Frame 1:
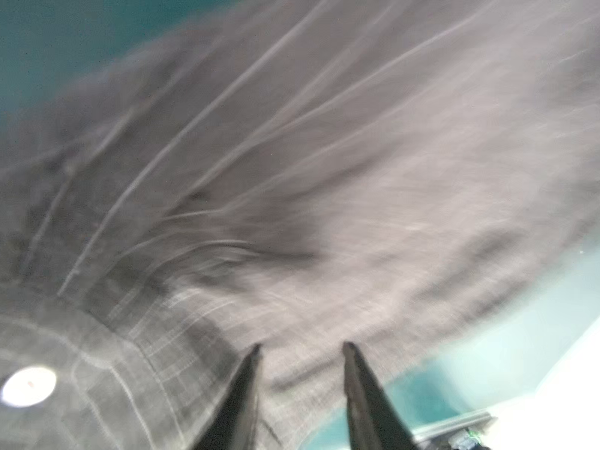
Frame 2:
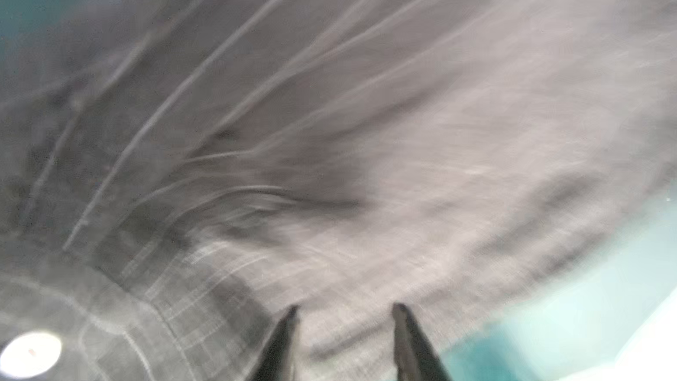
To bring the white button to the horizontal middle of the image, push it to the right.
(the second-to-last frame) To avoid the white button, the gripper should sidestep right.
